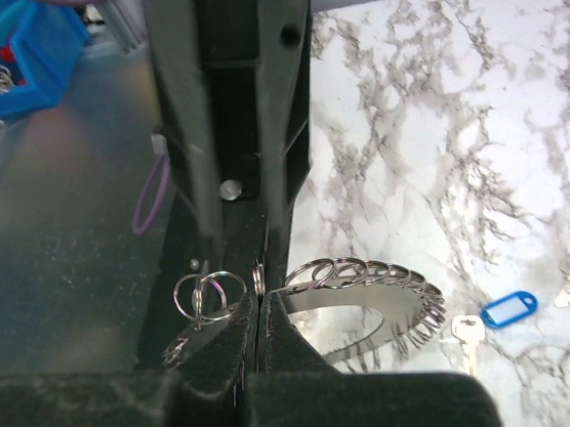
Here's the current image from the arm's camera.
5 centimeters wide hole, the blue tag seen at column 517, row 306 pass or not yes
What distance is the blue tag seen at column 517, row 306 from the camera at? 34.3 centimeters
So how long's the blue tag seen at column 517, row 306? 4.8 centimeters
